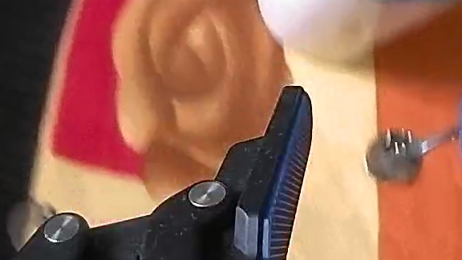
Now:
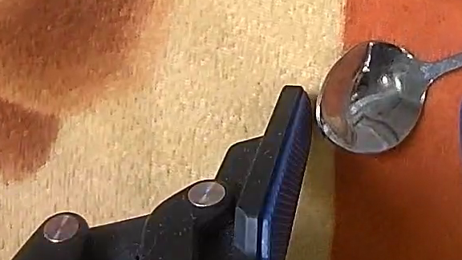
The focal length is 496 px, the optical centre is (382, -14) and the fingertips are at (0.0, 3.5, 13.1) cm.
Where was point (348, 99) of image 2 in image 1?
[379, 155]
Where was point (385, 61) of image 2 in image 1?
[399, 139]
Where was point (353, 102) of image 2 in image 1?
[382, 157]
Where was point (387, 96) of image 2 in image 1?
[402, 156]
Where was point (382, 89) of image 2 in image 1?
[398, 153]
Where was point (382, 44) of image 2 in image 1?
[396, 130]
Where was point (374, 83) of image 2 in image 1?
[394, 150]
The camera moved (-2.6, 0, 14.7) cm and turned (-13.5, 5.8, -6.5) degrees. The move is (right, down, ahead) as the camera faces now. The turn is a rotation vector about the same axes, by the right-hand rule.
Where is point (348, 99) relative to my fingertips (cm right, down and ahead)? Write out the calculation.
In image 1: (379, 155)
Lens distortion: too large to triangulate
Depth ≈ 12.7 cm
Right of the camera = (x - centre x) × depth / focal length = (348 - 382) × 12.7 / 496 = -0.9 cm
Down from the camera = (y - centre y) × depth / focal length = (99 - (-14)) × 12.7 / 496 = 2.9 cm
Offset = (right, down, depth) - fingertips = (-0.9, 2.9, 12.7) - (0.0, 3.5, 13.1) = (-0.9, -0.6, -0.4) cm
Would the fingertips close on that exact spot? yes
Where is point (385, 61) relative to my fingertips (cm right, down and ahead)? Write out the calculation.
In image 1: (399, 139)
Lens distortion: small
Without the rotation = (399, 139) rotated by (13.5, -5.8, 6.5) degrees = (339, 16)
Disparity in x = 339 - 385 = -46 px
Pixels from centre = 339 - 382 = -43 px
Depth = (focal length × move right - pixels from centre × move ahead) / disparity = (496 × (-2.6) - (-43) × 14.7) / (-46) = (-1289.6 - (-632.1)) / (-46) = -657.5 / (-46) = 14.3 cm
Right of the camera = (x - centre x) × depth / focal length = (385 - 382) × 14.3 / 496 = 0.1 cm
Down from the camera = (y - centre y) × depth / focal length = (61 - (-14)) × 14.3 / 496 = 2.2 cm
Offset = (right, down, depth) - fingertips = (0.1, 2.2, 14.3) - (0.0, 3.5, 13.1) = (0.1, -1.3, 1.2) cm
Would the fingertips close on that exact spot? no
